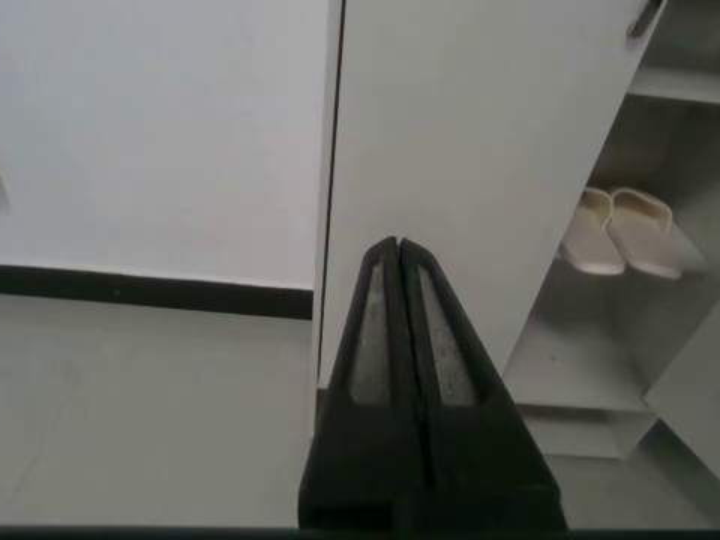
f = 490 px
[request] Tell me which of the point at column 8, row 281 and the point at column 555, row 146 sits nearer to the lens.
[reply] The point at column 555, row 146
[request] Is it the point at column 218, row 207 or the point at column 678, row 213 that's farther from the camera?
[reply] The point at column 218, row 207
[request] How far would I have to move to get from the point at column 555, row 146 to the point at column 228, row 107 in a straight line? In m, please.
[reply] 0.419m
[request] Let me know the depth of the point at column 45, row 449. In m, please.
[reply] 0.636m
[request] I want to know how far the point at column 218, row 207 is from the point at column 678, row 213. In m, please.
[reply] 0.625m
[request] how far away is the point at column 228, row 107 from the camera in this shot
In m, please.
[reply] 0.635m
